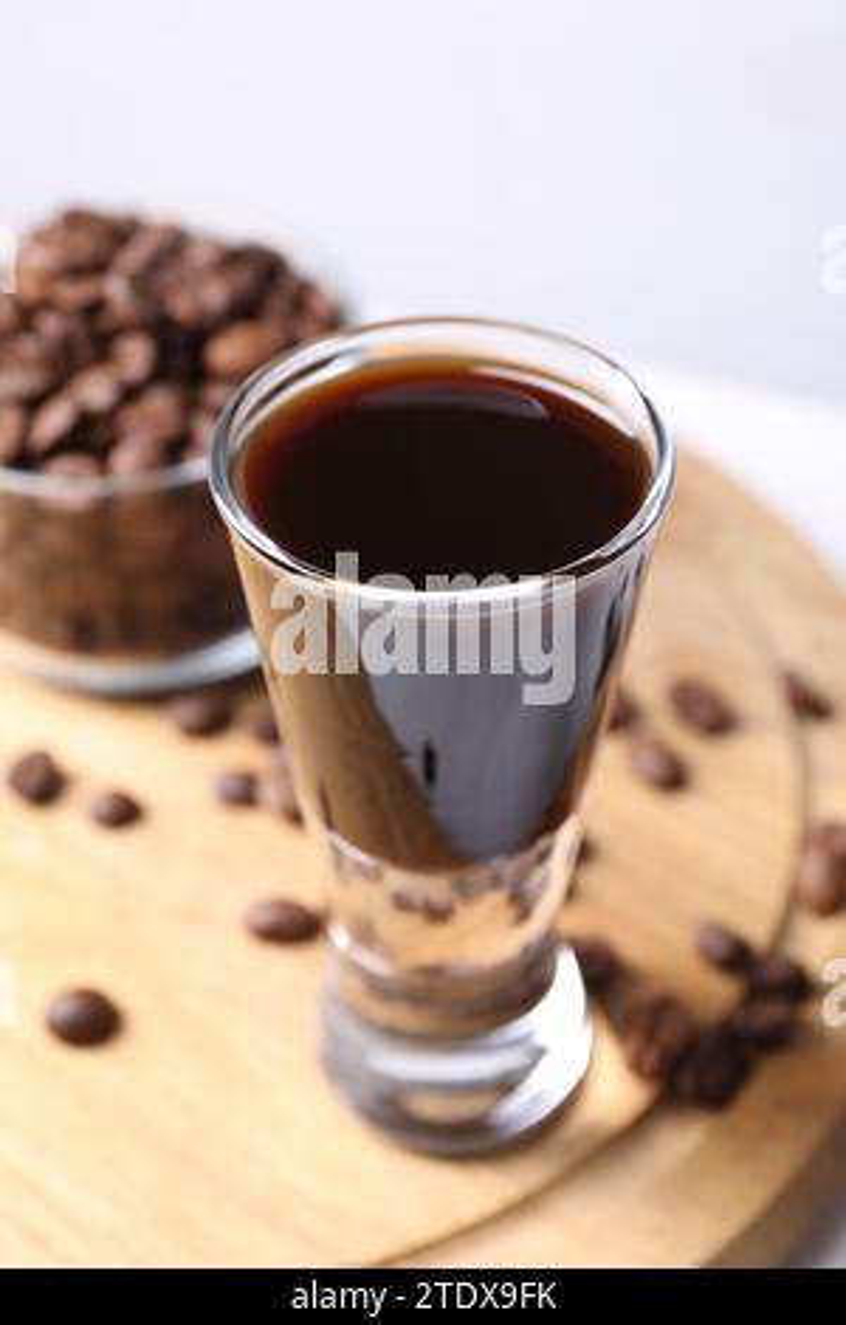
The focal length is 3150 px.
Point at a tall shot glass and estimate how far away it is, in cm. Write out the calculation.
Location: (449, 765)
Opposite edges: (438, 319), (455, 1148)
Apparent span = √((455 − 438)² + (1148 − 319)²) = 829 px
Real span ≈ 9.8 cm
Depth = focal length × real span ÷ apparent span = 3150 × 9.8 ÷ 829 = 37.2 cm
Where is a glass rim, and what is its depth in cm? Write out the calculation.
Location: (396, 328)
Opposite edges: (215, 441), (672, 475)
Apparent span = √((672 − 215)² + (475 − 441)²) = 458 px
Real span ≈ 5.2 cm
Depth = focal length × real span ÷ apparent span = 3150 × 5.2 ÷ 458 = 35.8 cm
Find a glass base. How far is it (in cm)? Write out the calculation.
Location: (463, 1072)
Opposite edges: (336, 1086), (587, 1055)
Apparent span = √((587 − 336)² + (1086 − 1055)²) = 253 px
Real span ≈ 3.2 cm
Depth = focal length × real span ÷ apparent span = 3150 × 3.2 ÷ 253 = 39.8 cm
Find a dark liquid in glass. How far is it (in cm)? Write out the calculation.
Location: (421, 525)
Opposite edges: (444, 362), (449, 869)
Apparent span = √((449 − 444)² + (869 − 362)²) = 507 px
Real span ≈ 5.8 cm
Depth = focal length × real span ÷ apparent span = 3150 × 5.8 ÷ 507 = 36.0 cm
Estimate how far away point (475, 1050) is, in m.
0.40
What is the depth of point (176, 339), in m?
0.46
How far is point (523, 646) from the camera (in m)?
0.34
